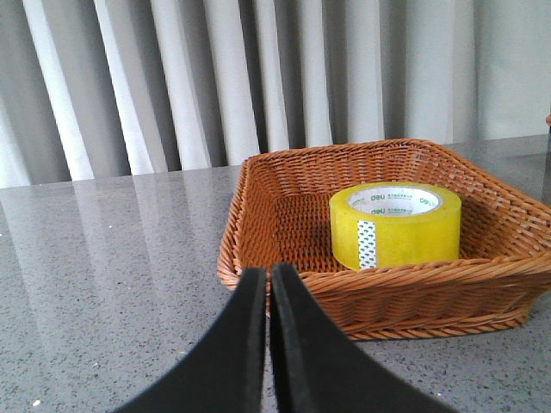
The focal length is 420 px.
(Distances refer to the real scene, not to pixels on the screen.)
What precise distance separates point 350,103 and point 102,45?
0.448 m

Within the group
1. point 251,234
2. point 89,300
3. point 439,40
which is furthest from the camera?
point 439,40

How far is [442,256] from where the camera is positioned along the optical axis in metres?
0.332

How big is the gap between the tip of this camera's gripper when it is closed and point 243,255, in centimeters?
18.1

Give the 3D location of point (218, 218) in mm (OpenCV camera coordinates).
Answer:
(-72, 36, 527)

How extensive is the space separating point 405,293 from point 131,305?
0.750ft

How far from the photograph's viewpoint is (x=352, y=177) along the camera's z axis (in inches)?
21.31

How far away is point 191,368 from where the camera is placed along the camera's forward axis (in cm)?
6.8

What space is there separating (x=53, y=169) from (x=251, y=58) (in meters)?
0.428

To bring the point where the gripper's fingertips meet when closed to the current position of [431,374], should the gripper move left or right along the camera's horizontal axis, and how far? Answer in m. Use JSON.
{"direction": "right", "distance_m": 0.094}

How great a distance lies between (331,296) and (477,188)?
21.4 cm

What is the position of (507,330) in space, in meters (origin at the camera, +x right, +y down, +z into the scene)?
(0.155, 0.095, 0.287)

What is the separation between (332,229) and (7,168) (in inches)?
26.29

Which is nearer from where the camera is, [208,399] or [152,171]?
[208,399]

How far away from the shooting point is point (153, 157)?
2.497 ft

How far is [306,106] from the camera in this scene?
0.761m

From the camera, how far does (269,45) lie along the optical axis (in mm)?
713

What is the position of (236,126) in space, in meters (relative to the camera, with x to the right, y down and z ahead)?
(-0.070, -0.113, 0.749)

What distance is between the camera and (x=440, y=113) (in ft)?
2.450

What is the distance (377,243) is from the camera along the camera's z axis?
0.328 meters

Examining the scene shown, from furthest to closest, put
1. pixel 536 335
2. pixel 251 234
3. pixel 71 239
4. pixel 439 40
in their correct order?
pixel 439 40 > pixel 71 239 > pixel 251 234 > pixel 536 335

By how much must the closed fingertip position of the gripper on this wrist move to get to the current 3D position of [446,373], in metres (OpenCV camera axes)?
(0.103, 0.078, 0.141)

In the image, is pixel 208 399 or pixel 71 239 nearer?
pixel 208 399

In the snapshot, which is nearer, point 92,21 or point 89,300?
point 89,300

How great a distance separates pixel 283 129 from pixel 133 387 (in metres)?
0.554

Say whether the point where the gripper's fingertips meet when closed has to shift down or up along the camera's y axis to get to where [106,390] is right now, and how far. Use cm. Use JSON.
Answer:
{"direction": "down", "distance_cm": 9.4}

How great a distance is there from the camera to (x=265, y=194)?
20.13 inches
